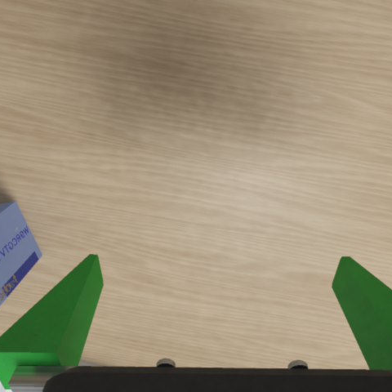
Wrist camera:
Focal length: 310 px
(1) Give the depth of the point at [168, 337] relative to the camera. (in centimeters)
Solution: Somewhere near 28.1 cm.
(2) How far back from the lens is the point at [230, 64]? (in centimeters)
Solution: I'd estimate 18.5 cm.
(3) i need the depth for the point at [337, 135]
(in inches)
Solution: Somewhere near 7.9 in.
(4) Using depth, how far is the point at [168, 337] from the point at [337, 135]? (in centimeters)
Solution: My estimate is 21.7 cm.
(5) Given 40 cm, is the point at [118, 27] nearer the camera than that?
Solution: Yes
